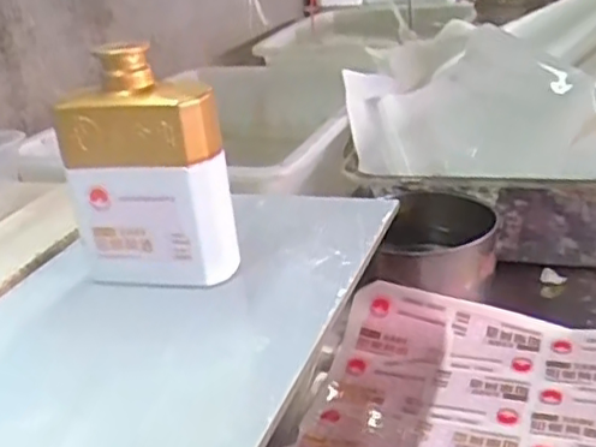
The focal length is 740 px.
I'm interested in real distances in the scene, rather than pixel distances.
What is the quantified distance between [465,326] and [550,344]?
69mm

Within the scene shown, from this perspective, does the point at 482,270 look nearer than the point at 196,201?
No

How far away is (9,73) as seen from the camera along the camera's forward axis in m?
0.86

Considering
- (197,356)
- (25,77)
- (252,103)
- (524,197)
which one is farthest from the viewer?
(252,103)

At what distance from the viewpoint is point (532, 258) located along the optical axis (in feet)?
2.40

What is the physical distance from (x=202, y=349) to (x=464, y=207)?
0.978 ft

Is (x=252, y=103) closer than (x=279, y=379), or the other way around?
(x=279, y=379)

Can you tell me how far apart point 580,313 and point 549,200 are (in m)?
0.10

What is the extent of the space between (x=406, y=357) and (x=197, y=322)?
184 mm

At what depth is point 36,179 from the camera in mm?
693

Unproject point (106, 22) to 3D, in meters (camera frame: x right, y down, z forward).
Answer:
(-0.269, -0.282, 1.029)

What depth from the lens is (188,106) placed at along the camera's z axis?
47.5 cm

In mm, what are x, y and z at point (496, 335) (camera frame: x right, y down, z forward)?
(167, 94, 623)

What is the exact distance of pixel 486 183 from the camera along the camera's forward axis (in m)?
0.69

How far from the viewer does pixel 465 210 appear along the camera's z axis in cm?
70.6

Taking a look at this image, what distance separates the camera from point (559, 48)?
817 millimetres

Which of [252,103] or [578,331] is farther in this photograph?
[252,103]

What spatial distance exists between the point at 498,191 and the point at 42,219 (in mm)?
415

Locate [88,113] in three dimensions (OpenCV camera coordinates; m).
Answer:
(-0.140, -0.073, 0.491)

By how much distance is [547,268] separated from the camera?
0.72 metres

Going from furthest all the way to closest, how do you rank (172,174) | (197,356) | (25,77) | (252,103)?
(252,103)
(25,77)
(197,356)
(172,174)

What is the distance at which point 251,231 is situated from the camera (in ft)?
1.88

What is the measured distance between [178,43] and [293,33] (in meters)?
0.33
